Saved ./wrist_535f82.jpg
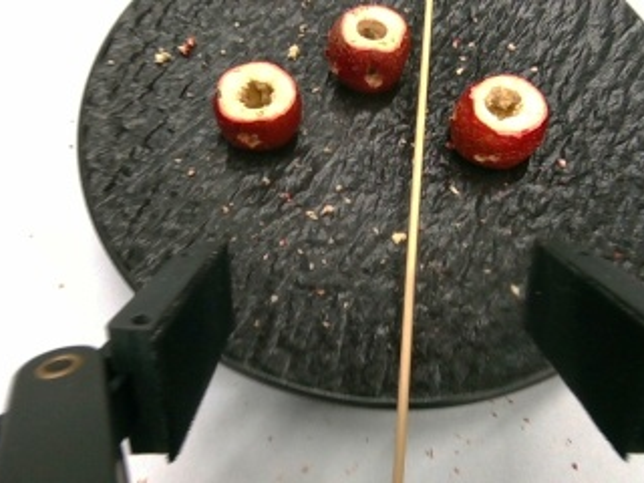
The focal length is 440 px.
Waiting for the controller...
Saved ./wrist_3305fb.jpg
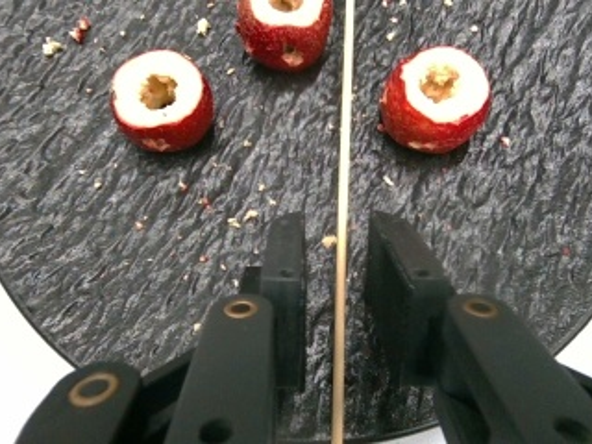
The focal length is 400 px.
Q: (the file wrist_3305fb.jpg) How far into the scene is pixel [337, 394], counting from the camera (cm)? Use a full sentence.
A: From where the picture was taken, pixel [337, 394] is about 10.2 centimeters away.
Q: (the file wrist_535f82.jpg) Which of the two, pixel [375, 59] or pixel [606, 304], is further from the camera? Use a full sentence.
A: Between pixel [375, 59] and pixel [606, 304], the greater distance from the camera belongs to pixel [375, 59].
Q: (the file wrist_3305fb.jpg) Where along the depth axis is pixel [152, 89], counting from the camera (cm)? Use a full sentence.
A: Relative to the camera, pixel [152, 89] sits at a depth of 12.0 centimeters.
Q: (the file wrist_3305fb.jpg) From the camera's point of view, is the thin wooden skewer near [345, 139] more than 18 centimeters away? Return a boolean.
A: False
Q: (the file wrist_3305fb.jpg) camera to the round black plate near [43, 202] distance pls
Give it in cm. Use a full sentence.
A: The range from the camera to the round black plate near [43, 202] is 11.7 centimeters.
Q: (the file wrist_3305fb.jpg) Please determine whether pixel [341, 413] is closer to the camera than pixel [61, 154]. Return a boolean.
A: True
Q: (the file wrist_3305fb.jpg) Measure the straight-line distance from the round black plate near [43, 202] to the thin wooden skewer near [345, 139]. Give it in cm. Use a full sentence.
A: The segment joining the round black plate near [43, 202] and the thin wooden skewer near [345, 139] has a length of 9.3 centimeters.
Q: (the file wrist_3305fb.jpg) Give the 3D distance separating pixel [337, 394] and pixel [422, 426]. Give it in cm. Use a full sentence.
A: The actual distance between pixel [337, 394] and pixel [422, 426] is close to 2.1 centimeters.
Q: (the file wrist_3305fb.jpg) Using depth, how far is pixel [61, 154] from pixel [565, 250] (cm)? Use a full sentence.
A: A straight line from pixel [61, 154] to pixel [565, 250] would be 15.1 centimeters long.
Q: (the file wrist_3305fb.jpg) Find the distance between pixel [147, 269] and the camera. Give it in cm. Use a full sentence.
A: From where the picture was taken, pixel [147, 269] is about 11.5 centimeters away.
